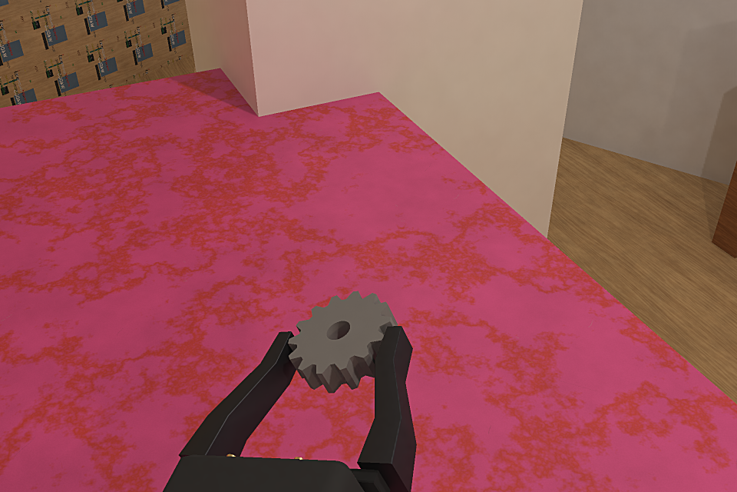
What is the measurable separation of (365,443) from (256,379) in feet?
0.270

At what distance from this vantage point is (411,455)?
1.036 ft

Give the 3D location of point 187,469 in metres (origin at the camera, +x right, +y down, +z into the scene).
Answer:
(-0.076, 0.094, 0.317)

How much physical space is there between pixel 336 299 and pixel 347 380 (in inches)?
2.08

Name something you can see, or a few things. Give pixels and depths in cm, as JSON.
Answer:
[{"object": "gear", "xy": [341, 341], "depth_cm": 36.9}]

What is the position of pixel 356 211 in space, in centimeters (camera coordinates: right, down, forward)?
(-1.2, -3.3, 73.8)

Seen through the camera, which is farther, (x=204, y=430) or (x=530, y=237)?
(x=530, y=237)

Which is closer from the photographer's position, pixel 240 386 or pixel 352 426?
pixel 240 386

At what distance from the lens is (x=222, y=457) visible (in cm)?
31.5

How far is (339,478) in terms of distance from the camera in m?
0.286

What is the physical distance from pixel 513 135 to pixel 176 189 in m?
0.532

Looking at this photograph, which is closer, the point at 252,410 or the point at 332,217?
the point at 252,410

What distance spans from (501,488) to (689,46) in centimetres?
201.7

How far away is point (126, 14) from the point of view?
2868mm

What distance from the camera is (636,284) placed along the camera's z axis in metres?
1.908

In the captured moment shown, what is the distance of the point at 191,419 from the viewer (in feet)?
1.727

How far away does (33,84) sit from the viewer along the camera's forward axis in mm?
2656

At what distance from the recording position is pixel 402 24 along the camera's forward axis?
0.927 m
